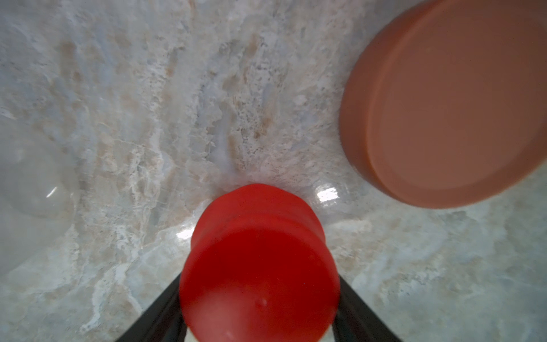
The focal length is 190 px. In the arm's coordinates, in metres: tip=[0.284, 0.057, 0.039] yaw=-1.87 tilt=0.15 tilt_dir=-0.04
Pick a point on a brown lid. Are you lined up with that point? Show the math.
Brown lid: at (443, 111)
Going straight down, the gripper lands at: (264, 240)
Error right in the image ≈ 0.071 m
Error up in the image ≈ 0.076 m
Image right, in the arm's axes = (cos(yaw), sin(yaw)) = (cos(-1.87), sin(-1.87)) = (-0.295, -0.956)
Image up, in the arm's axes = (-sin(yaw), cos(yaw)) = (0.956, -0.295)
Move = error right × image right + error up × image up = 0.071 × (-0.295, -0.956) + 0.076 × (0.956, -0.295) = (0.052, -0.090) m
New position = tip + move = (0.284, 0.057) + (0.052, -0.090) = (0.336, -0.033) m
Length of the move = √(0.052² + (-0.090)²) = 0.104 m
Lined up (within 0.02 m)? 0.104 ≥ 0.02, so no
